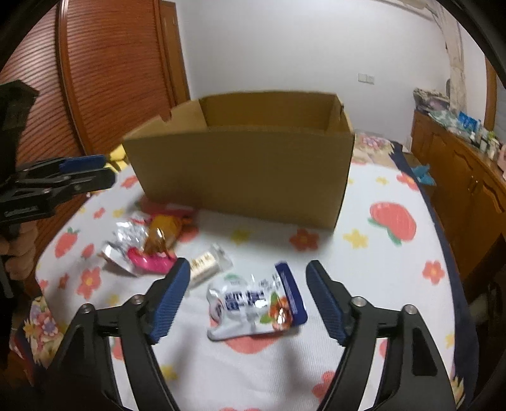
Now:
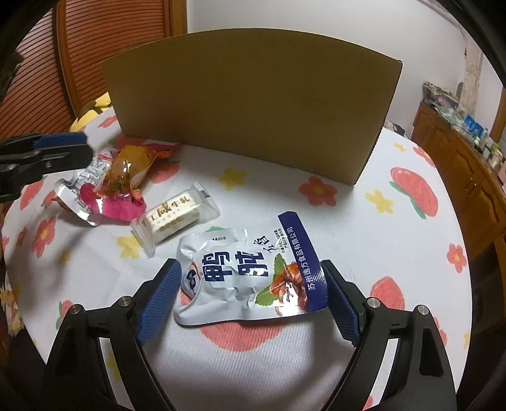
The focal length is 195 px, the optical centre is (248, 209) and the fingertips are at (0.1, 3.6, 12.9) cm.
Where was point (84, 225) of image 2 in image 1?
[128, 276]
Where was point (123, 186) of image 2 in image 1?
[160, 248]
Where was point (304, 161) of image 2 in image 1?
[291, 217]
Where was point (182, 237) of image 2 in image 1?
[209, 283]
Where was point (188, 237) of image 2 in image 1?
[214, 283]
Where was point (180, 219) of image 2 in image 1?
[206, 271]
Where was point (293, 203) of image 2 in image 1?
[284, 252]
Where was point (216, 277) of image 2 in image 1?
[234, 307]
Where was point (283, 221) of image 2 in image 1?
[278, 268]
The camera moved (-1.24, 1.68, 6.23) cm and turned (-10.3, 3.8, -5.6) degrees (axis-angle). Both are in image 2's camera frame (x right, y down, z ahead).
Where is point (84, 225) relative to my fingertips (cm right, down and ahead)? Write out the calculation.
Match in image 1: (128, 276)
Lens distortion: too large to triangulate
Depth ≈ 13.5 cm
Right of the camera ≈ -15.4 cm
Down from the camera ≈ 1.6 cm
Offset = (right, down, depth) − fingertips = (-15.4, 1.6, 13.5) − (0.1, 3.6, 12.9) = (-15.5, -2.0, 0.6) cm
Would the fingertips close on that exact spot? no
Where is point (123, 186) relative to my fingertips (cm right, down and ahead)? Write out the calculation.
Match in image 1: (160, 248)
Lens distortion: too large to triangulate
Depth ≈ 13.4 cm
Right of the camera ≈ -10.1 cm
Down from the camera ≈ -1.9 cm
Offset = (right, down, depth) − fingertips = (-10.1, -1.9, 13.4) − (0.1, 3.6, 12.9) = (-10.2, -5.5, 0.5) cm
Would the fingertips close on that exact spot? no
